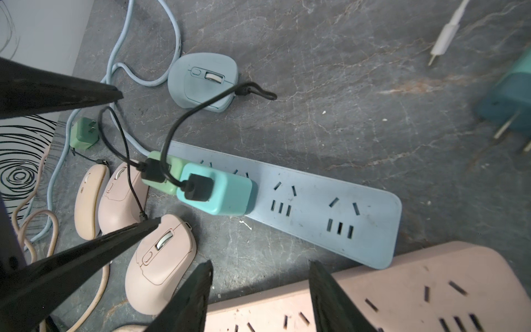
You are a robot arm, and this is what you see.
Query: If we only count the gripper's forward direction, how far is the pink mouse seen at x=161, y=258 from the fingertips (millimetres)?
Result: 63 mm
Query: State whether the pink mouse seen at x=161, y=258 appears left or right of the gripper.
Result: Left
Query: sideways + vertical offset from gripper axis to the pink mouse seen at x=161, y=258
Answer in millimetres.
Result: 99 mm left, then 72 mm down
